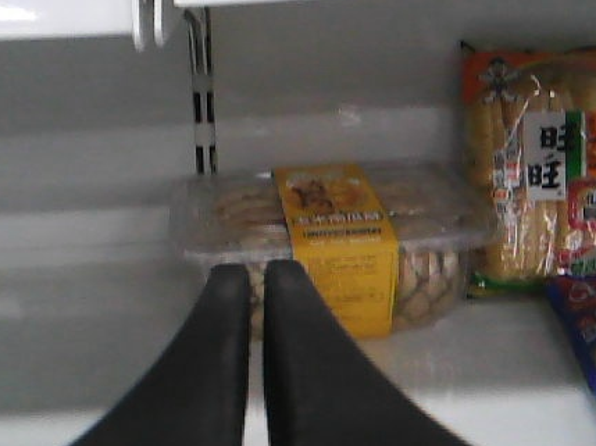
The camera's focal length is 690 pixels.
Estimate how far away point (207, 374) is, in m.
0.080
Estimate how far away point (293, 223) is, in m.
0.494
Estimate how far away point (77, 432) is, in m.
0.439
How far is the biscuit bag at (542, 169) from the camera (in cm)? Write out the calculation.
Physical size ≈ 18.5 cm
Opposite edges: (541, 52), (543, 280)
Apparent size = sqrt((543 - 541)^2 + (280 - 52)^2) = 228 px
Depth = focal length * physical size / apparent size = 690 * 18.5 / 228 = 56.0 cm
